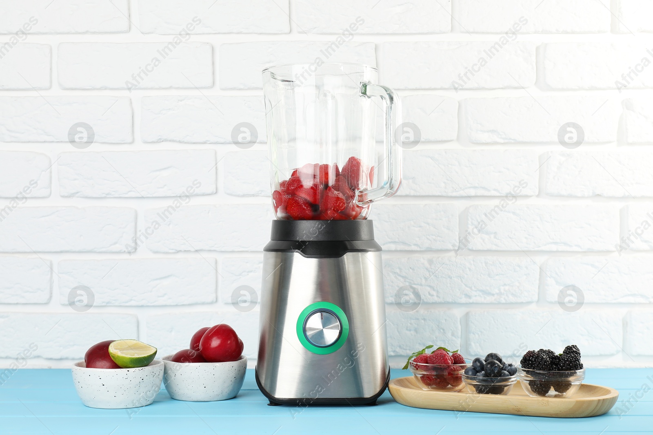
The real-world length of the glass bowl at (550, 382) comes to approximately 73 mm.
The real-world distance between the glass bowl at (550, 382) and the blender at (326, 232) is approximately 314 mm.
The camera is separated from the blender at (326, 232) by 911 mm.
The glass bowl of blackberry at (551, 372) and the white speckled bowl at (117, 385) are 505 mm apart.
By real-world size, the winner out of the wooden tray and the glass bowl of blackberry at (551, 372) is the wooden tray.
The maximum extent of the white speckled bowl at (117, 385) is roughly 100 mm.
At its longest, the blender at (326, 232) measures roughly 404 mm.
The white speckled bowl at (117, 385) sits 910 mm from the camera.
